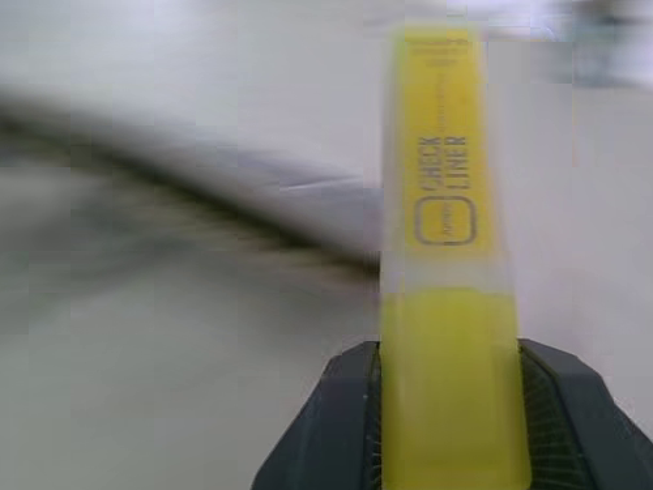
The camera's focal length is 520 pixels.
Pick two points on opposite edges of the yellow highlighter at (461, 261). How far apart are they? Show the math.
True size ≈ 2.4 cm
Edge pixels: (381, 263), (506, 260)
Size in the image = sqrt((506 - 381)^2 + (263 - 260)^2) = 125 px
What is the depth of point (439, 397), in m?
0.087
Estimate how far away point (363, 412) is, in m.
0.070
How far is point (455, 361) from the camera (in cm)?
9.0
